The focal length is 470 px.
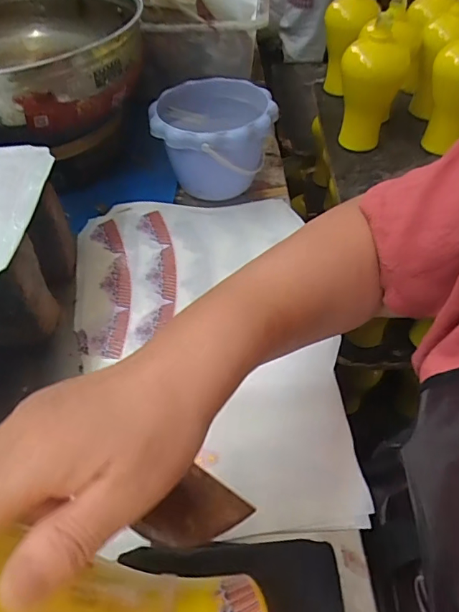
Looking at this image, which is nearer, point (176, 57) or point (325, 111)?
point (176, 57)

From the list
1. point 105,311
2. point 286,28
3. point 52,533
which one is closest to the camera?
point 52,533

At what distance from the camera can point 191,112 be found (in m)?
0.614

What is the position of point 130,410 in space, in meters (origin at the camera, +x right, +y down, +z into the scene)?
(-0.043, 0.045, 0.201)

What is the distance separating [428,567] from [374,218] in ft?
0.692

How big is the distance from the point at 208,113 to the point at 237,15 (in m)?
0.248

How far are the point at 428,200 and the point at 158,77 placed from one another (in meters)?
0.618

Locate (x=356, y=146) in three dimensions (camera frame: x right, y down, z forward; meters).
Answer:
(0.244, -0.306, 0.887)

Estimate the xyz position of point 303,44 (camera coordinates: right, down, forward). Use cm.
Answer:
(33.0, -117.5, 205.6)

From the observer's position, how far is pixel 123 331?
48.6 centimetres

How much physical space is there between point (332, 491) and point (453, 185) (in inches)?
9.81

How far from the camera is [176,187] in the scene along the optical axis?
63.0cm

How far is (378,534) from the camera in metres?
0.360

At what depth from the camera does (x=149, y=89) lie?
0.775 metres

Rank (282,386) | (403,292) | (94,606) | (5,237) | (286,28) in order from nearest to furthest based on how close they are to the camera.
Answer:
1. (94,606)
2. (403,292)
3. (5,237)
4. (282,386)
5. (286,28)

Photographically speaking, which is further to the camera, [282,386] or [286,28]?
[286,28]

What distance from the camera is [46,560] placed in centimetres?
17.4

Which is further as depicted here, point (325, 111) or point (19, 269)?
point (325, 111)

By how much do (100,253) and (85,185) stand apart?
5.03 inches

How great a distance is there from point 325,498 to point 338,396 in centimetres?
8.8

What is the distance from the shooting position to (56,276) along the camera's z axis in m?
0.490

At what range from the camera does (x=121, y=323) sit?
1.614 feet

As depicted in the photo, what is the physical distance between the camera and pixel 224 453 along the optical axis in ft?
1.305
